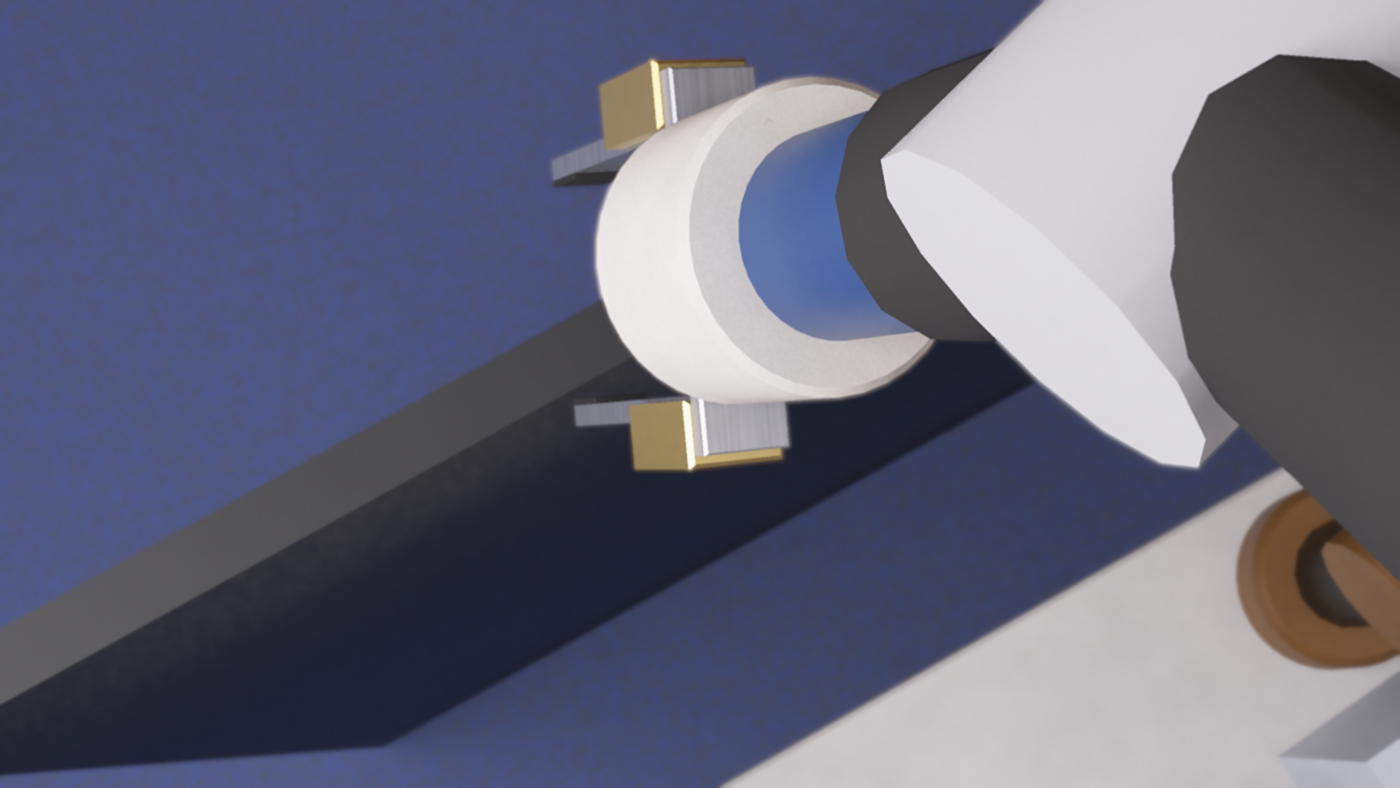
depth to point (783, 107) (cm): 41
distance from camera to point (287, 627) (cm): 77
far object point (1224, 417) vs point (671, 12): point (671, 12)
